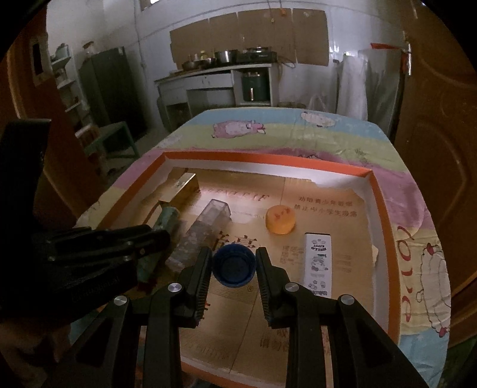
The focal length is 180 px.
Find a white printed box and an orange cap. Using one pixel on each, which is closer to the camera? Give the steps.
White printed box: at (318, 264), depth ≈ 13.2 cm
Orange cap: at (281, 219), depth ≈ 16.8 cm
Depths: 13.2 < 16.8
Closer: white printed box
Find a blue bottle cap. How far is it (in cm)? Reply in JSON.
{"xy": [234, 264], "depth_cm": 11.5}
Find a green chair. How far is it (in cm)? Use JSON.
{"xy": [130, 138], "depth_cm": 136.1}
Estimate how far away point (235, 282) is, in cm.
10.9
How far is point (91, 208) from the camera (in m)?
0.25
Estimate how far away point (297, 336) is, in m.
0.05
